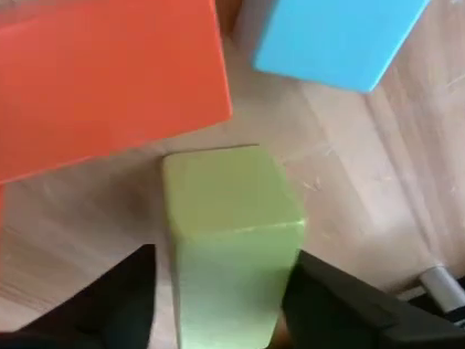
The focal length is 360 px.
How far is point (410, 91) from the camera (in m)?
0.10
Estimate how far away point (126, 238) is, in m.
0.12
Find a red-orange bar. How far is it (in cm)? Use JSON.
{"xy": [59, 85], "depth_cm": 6.4}
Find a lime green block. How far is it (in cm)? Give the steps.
Location: (230, 245)
Edge pixels: (172, 266), (299, 255)
Size in pixels = √((299 - 172)² + (266 - 255)²) = 127 px
Physical size ≈ 2.9 cm
Distance from the camera = focal length × physical size / size in pixels = 360 × 2.9 / 127 = 8.2 cm
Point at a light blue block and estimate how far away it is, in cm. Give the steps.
Location: (337, 35)
Edge pixels: (241, 44), (402, 44)
Size in pixels = 402 - 241 = 161 px
Physical size ≈ 3.1 cm
Distance from the camera = focal length × physical size / size in pixels = 360 × 3.1 / 161 = 6.9 cm
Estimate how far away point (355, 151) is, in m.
0.11
